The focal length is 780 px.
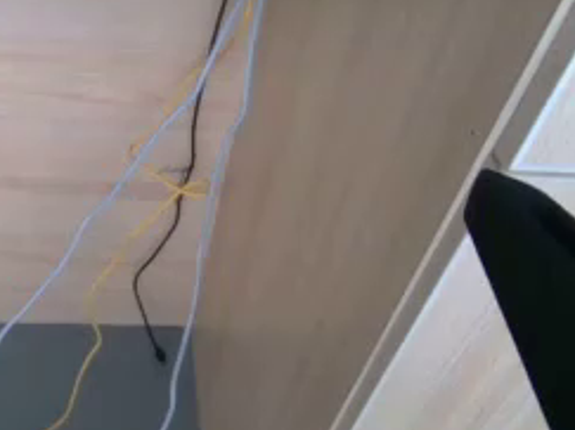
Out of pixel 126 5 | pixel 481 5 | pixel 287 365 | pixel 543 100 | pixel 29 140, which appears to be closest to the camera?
pixel 543 100

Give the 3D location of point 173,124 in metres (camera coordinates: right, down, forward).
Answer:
(-0.136, -0.109, 0.957)

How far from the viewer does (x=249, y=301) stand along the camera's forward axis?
88.0 cm

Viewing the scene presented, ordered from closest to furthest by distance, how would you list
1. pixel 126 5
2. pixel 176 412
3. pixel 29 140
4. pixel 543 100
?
pixel 543 100 < pixel 126 5 < pixel 29 140 < pixel 176 412

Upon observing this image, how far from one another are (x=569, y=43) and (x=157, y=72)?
59.7cm

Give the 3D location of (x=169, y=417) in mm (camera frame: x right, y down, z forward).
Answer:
(-169, 294, 1133)

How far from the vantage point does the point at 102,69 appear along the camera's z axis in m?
0.891

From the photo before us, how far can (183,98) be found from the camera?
938mm

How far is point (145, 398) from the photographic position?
1143 millimetres

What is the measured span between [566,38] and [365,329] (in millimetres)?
262

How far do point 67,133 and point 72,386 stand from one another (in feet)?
1.314

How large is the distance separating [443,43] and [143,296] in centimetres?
78.2

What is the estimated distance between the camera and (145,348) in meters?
1.193

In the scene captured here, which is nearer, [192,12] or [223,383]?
[192,12]

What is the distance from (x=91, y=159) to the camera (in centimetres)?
98.1

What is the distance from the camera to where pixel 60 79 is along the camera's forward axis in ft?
2.917

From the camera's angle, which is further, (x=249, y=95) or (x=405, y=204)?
(x=249, y=95)

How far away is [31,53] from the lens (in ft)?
2.820

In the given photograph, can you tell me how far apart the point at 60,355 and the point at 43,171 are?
32.2cm

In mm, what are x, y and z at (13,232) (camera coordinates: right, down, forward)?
(-374, 26, 1048)

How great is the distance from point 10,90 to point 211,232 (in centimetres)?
33.4

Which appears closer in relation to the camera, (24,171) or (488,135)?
(488,135)

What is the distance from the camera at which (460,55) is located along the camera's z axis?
0.468 m
